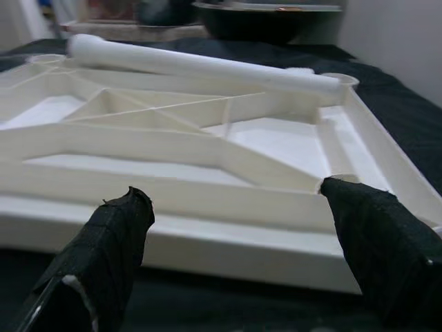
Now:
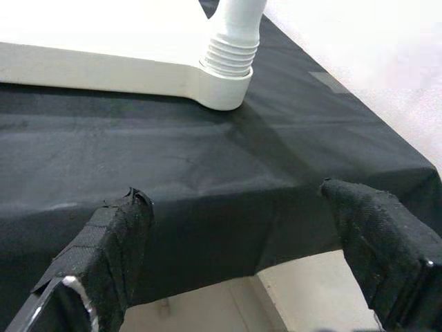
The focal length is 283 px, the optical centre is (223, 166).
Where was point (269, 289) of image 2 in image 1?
out of view
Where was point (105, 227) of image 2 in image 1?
on the gripper
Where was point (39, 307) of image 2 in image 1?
on the gripper
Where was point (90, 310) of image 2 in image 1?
on the gripper
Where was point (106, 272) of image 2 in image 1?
on the gripper
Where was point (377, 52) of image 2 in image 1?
out of view
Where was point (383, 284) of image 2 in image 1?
on the gripper
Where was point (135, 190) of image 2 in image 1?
on the gripper
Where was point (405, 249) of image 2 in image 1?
on the gripper
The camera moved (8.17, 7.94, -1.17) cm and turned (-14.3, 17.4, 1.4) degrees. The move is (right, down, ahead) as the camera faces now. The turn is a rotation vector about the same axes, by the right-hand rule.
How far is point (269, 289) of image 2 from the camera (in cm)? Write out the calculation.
Match in image 1: out of view, so can't triangulate
Estimated depth ≈ 84.7 cm
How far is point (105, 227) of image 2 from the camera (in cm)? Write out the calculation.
Match in image 1: it moves with the camera, so can't triangulate
Estimated depth ≈ 7.3 cm
